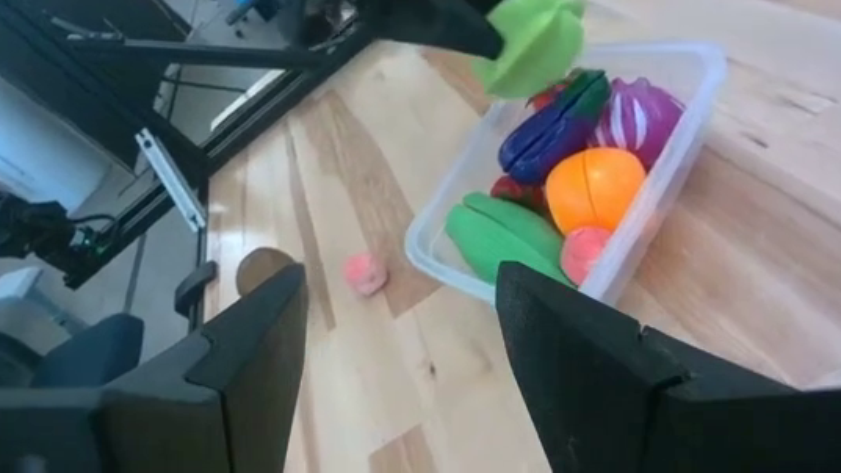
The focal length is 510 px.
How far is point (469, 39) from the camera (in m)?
0.268
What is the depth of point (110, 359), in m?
1.210
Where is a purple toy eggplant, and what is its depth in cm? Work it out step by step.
Location: (548, 137)
Endpoints: (508, 173), (610, 87)
Span in the image = sqrt((610 - 508)^2 + (173 - 87)^2) = 133 px
Actual span ≈ 7.1 cm
Distance = focal length * actual span / span in the image = 510 * 7.1 / 133 = 27.2 cm
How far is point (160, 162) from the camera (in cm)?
63.9
